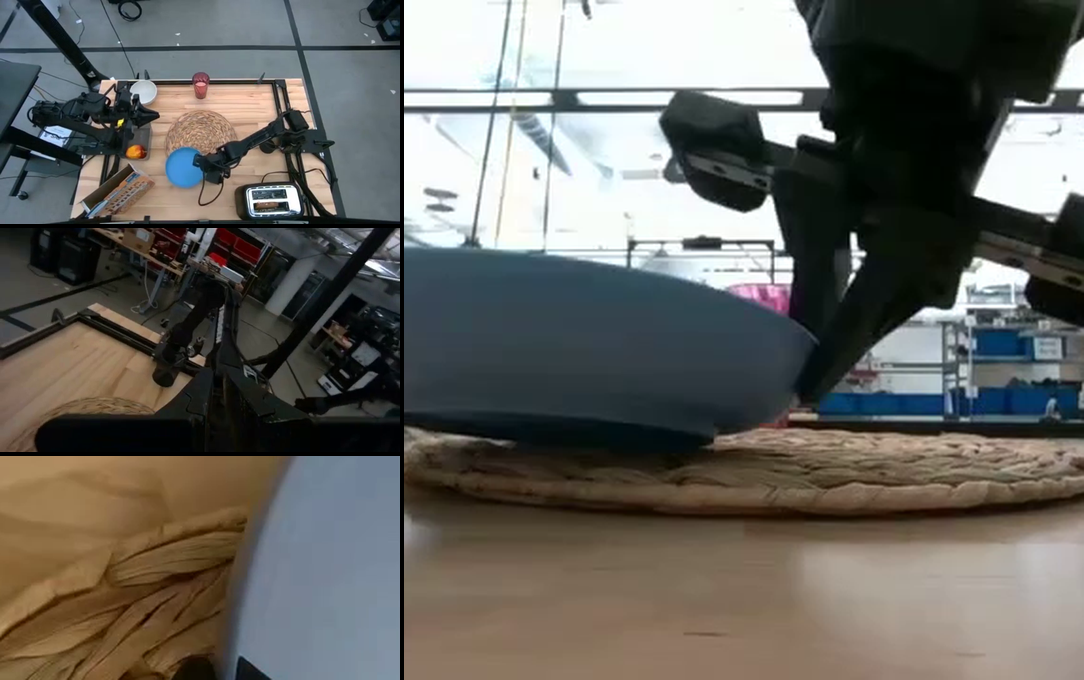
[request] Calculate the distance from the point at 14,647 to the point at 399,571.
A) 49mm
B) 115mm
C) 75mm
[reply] B) 115mm
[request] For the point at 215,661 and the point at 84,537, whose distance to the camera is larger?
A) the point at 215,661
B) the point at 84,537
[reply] B) the point at 84,537
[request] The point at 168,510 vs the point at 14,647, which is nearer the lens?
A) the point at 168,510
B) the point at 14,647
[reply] B) the point at 14,647
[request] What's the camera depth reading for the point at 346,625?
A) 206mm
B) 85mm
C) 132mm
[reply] C) 132mm
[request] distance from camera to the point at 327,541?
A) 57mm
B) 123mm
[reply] B) 123mm
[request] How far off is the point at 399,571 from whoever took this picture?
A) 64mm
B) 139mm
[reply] B) 139mm
